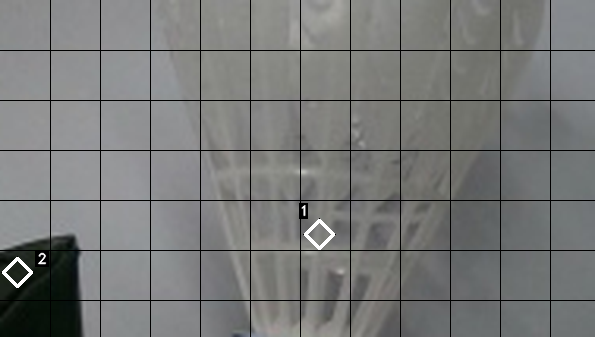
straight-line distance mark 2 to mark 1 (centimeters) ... 5
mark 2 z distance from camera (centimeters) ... 8
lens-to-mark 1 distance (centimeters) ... 11
